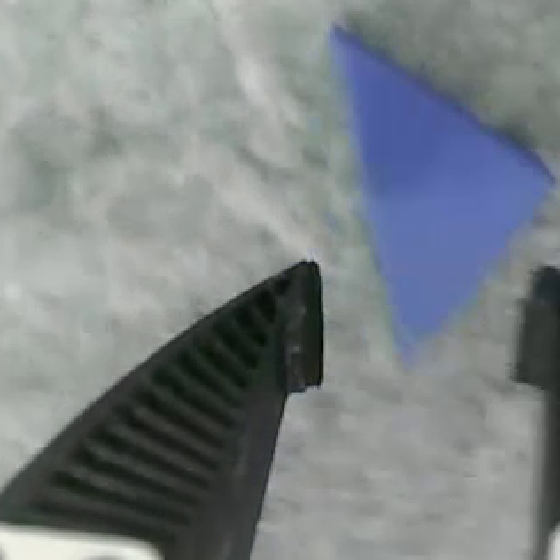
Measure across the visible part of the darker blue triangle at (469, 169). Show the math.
Real size: about 3.3 cm
Edge pixels: (363, 193), (538, 155)
Size in the image = sqrt((538 - 363)^2 + (193 - 155)^2) = 179 px
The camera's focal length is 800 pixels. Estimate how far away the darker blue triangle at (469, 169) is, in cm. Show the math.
Depth = focal length * real size / size in the image = 800 * 3.3 / 179 = 14.7 cm
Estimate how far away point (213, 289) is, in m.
0.158
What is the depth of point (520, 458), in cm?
17.3
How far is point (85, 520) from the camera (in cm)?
7.9
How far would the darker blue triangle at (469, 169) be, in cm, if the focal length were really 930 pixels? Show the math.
Depth = focal length * real size / size in the image = 930 * 3.3 / 179 = 17.1 cm
